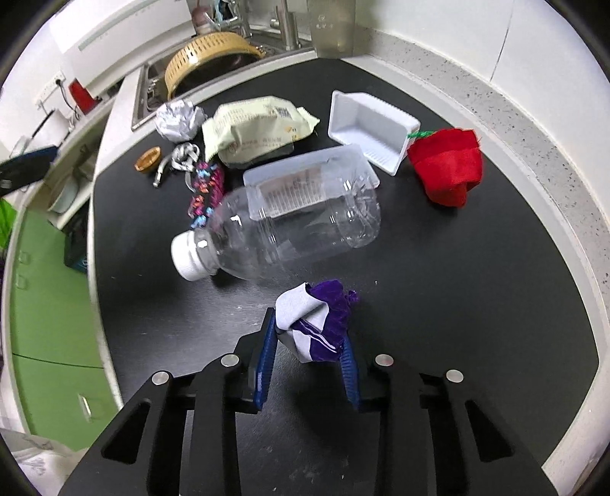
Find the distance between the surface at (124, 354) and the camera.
about 15cm

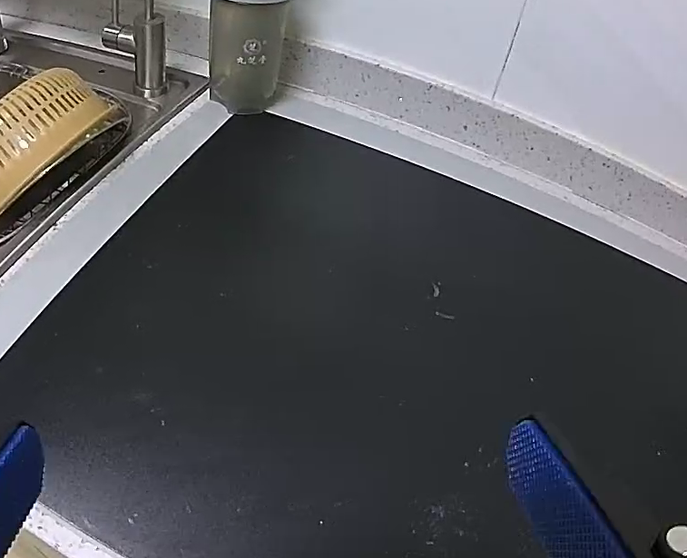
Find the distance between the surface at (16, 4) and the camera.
about 67cm

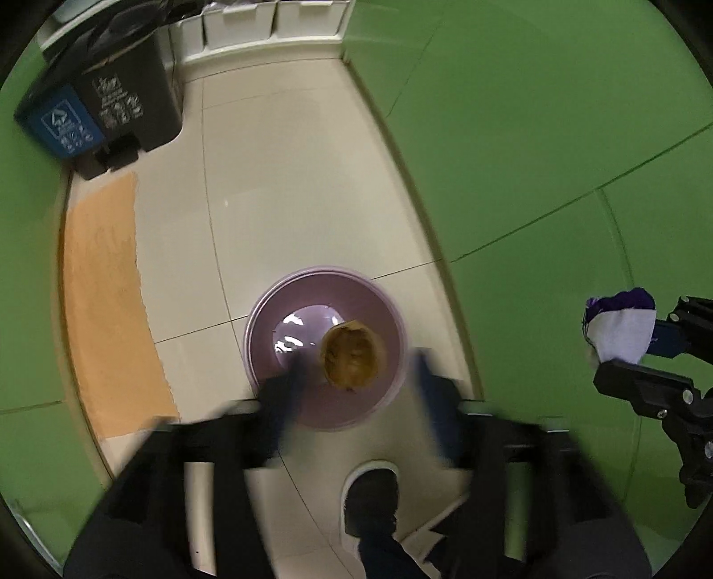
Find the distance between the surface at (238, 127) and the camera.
about 57cm

